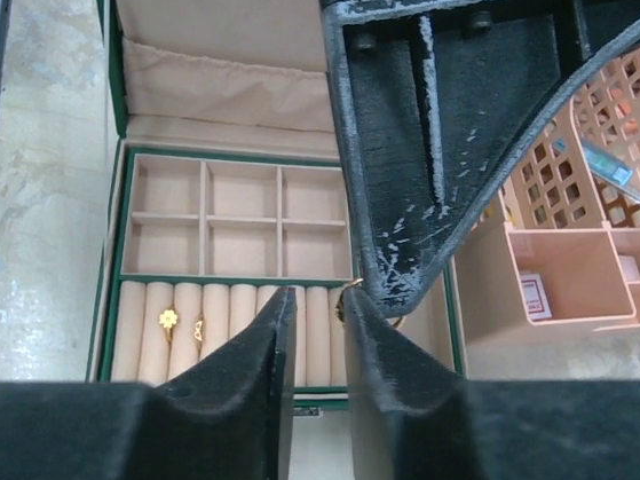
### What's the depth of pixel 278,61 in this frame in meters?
0.311

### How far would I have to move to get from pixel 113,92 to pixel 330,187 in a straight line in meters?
0.152

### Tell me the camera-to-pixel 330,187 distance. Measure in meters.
0.356

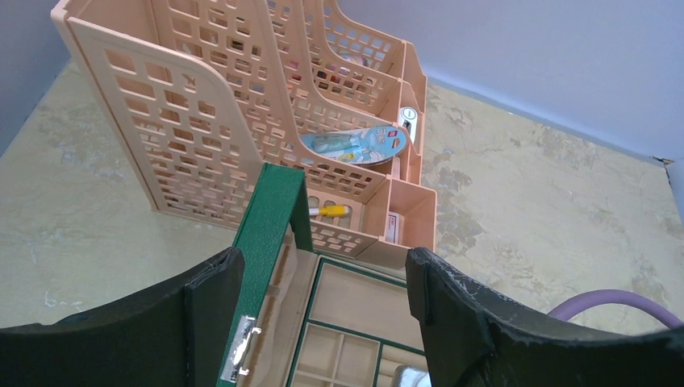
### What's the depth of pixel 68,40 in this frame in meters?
0.181

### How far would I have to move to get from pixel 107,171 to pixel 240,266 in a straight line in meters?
0.359

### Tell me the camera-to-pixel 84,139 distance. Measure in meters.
0.411

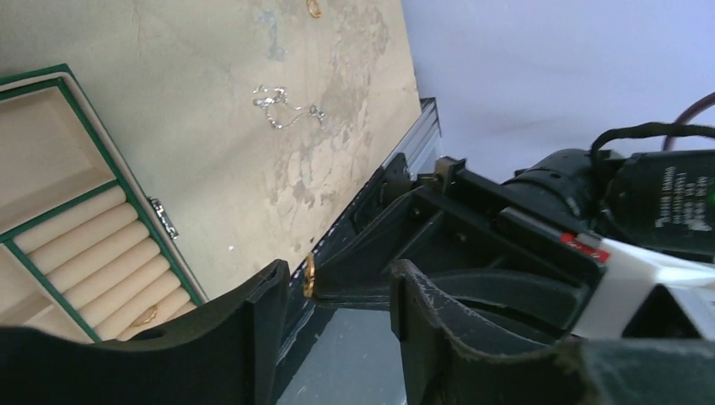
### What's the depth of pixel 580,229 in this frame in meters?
0.162

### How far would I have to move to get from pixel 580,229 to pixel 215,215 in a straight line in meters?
0.324

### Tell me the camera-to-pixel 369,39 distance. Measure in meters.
0.583

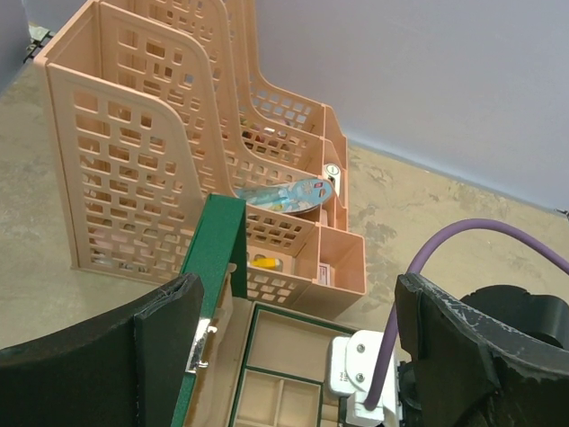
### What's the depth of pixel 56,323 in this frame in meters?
0.413

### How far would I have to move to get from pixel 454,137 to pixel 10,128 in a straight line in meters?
0.716

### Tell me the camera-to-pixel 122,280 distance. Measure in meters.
0.457

